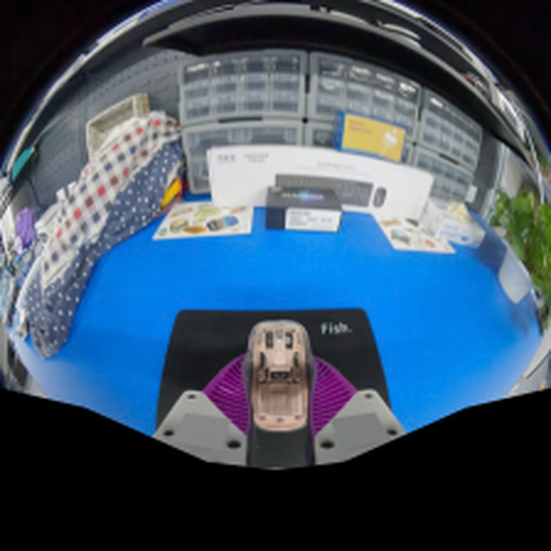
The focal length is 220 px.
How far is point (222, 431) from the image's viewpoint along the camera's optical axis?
0.068 meters

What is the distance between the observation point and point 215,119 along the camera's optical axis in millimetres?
380

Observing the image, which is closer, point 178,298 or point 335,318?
point 335,318

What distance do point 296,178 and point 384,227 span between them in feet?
0.748

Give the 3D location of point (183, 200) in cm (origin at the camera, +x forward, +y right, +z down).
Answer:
(51.6, -24.9, -19.9)

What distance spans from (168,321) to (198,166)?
38.8 centimetres

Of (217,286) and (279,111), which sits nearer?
(217,286)

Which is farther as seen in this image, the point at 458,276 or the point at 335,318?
the point at 458,276

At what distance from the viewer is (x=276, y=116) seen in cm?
38.1

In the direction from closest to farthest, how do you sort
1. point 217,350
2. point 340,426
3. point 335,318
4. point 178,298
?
point 340,426 < point 217,350 < point 335,318 < point 178,298

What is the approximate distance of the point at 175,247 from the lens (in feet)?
1.245

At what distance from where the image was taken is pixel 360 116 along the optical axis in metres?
0.316

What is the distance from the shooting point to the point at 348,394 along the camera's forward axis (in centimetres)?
9.8

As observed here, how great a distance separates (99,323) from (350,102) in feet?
2.146

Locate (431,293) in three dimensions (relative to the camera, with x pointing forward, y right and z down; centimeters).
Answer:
(30.4, 27.4, 3.4)

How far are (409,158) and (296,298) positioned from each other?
481 millimetres

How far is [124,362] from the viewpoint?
0.212 metres

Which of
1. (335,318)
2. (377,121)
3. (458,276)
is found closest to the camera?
(335,318)

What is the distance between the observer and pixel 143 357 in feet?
0.732

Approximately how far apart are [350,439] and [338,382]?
0.050 m

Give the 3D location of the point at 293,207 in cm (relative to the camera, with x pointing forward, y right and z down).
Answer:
(38.0, 3.3, -12.2)

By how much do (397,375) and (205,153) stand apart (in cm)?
57.0

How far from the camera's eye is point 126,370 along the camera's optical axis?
0.206 meters
